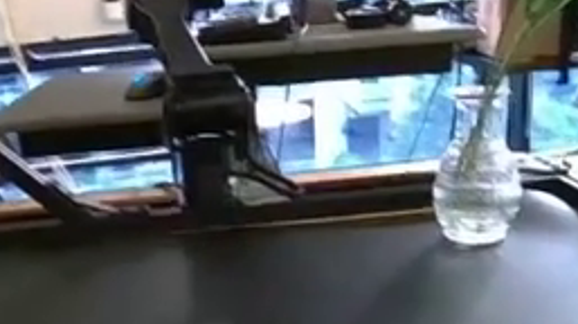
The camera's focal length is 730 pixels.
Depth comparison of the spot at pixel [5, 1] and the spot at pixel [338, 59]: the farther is the spot at pixel [5, 1].
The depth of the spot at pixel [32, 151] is 112.8 cm.
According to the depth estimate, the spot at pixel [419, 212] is 77.6 cm from the camera.
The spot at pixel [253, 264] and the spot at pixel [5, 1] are 287.5 cm apart.
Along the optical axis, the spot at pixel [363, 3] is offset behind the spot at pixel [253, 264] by 71.2 cm.
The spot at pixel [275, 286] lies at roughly 60.8 cm from the camera.
